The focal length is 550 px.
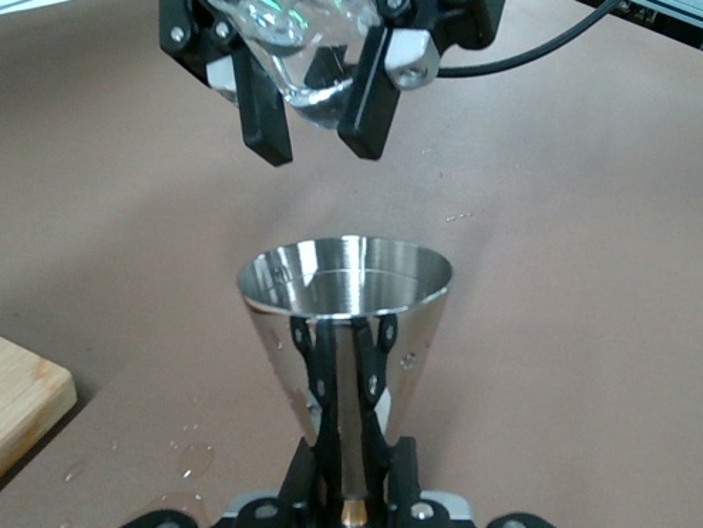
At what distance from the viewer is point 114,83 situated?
42.1cm

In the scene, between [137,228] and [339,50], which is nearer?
[339,50]

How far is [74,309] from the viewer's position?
26.4 cm

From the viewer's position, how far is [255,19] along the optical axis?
0.182 metres

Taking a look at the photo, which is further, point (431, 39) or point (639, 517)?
point (639, 517)

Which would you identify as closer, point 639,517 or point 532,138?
point 639,517

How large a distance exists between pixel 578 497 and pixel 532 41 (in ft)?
2.136

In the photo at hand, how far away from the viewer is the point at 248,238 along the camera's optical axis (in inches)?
12.76

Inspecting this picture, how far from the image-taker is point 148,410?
234mm

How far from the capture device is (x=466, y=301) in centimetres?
32.2

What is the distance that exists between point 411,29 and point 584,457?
20.8cm

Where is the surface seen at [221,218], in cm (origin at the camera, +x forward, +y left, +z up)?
(33.2, 7.6, 2.7)

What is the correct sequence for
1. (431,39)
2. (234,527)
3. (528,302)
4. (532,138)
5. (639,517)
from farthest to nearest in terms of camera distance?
(532,138)
(528,302)
(639,517)
(431,39)
(234,527)

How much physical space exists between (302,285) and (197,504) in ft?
0.398

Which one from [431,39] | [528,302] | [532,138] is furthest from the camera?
[532,138]

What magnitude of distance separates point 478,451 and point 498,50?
0.562m

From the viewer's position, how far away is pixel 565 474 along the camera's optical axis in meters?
0.249

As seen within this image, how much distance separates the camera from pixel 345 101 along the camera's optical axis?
0.636 ft

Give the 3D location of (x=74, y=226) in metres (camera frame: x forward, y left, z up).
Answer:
(0.303, 0.147, 0.020)

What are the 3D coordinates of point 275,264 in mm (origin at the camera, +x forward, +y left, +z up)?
(133, 18, 0)

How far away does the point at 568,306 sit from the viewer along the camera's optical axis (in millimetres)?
337

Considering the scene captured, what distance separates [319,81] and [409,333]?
11.9 centimetres

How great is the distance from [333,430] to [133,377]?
158 millimetres
